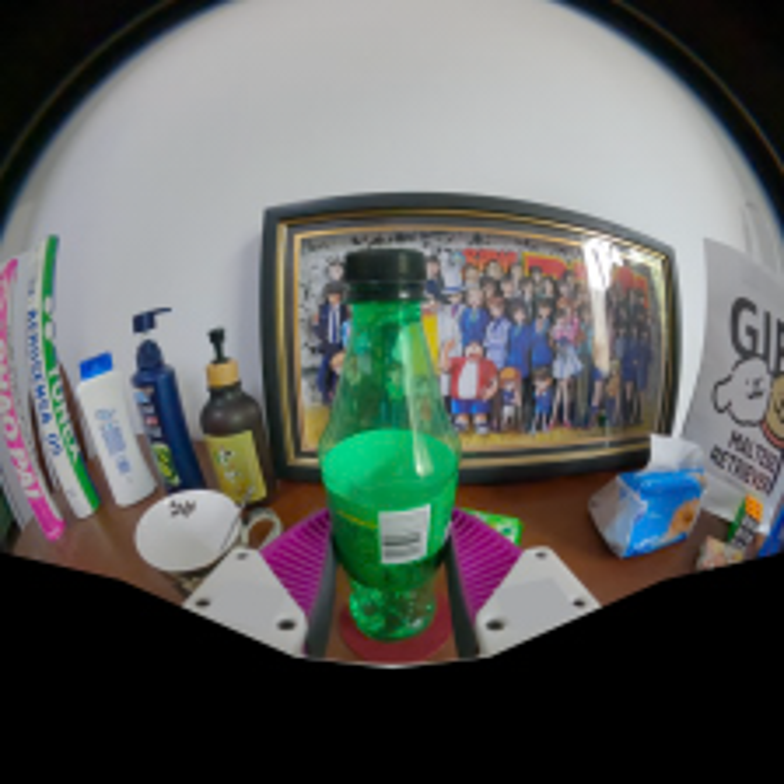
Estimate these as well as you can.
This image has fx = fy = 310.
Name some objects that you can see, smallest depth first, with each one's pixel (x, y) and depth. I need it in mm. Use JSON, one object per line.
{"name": "red round coaster", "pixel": [404, 649], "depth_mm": 165}
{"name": "white cup", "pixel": [183, 533], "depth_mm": 190}
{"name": "dark blue pump bottle", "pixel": [155, 386], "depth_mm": 263}
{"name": "green packet", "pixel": [505, 526], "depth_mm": 263}
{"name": "brown pump bottle", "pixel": [236, 442], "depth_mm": 287}
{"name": "framed group picture", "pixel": [551, 334], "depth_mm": 338}

